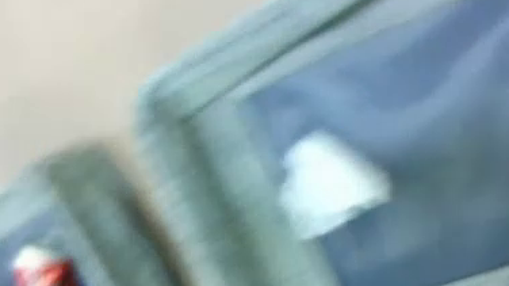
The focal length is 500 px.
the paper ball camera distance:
285 mm
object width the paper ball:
58 mm
